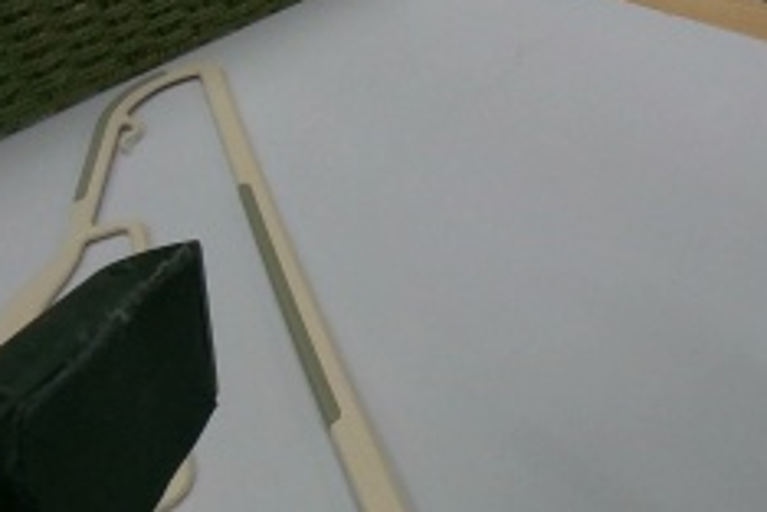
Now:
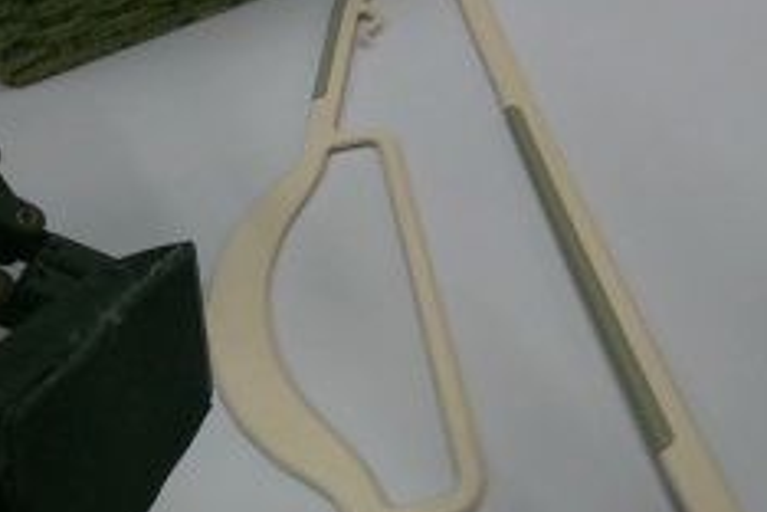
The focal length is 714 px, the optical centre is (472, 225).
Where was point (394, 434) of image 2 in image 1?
hidden
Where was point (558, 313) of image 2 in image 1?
[267, 338]
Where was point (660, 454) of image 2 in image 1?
[331, 430]
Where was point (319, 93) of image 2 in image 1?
[80, 196]
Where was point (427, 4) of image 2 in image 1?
[183, 110]
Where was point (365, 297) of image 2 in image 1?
hidden
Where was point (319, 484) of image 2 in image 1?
hidden
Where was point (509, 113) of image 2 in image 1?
[242, 190]
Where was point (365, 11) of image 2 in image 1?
[127, 122]
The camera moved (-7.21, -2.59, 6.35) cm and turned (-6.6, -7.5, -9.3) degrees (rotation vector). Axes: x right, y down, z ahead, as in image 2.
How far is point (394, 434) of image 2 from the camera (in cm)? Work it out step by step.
Match in image 1: hidden, so can't triangulate
Depth ≈ 19.4 cm
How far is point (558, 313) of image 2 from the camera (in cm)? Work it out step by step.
Match in image 1: (267, 338)
Lens distortion: small
With the camera's turn undone = (267, 338) rotated by (6.6, 7.5, 9.3) degrees = (358, 227)
Parallax in x = 358 - 558 = -200 px
Pixels from centre = 358 - 472 = -114 px
Depth = (focal length × move right - pixels from centre × move ahead) / parallax = (714 × (-7.21) - (-114) × 6.35) / (-200) = (-5147.94 - (-723.9)) / (-200) = -4424.04 / (-200) = 22.1 cm
